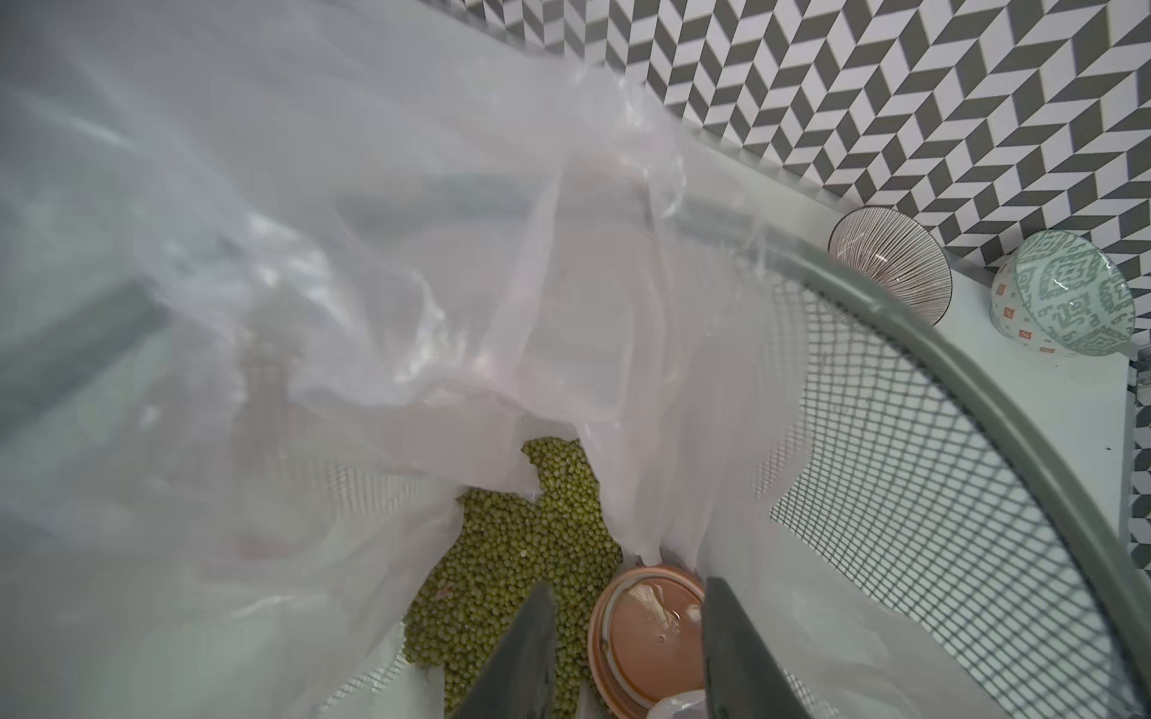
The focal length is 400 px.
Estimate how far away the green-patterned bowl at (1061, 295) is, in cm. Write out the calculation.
Physical size: about 10.1 cm
Opposite edges: (1060, 353), (1066, 232)
Size in the image = sqrt((1066 - 1060)^2 + (353 - 232)^2) = 121 px
Distance = focal length * physical size / size in the image = 400 * 10.1 / 121 = 33.4 cm
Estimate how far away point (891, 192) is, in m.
0.417
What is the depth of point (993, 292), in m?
0.393
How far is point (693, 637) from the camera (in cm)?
28.8
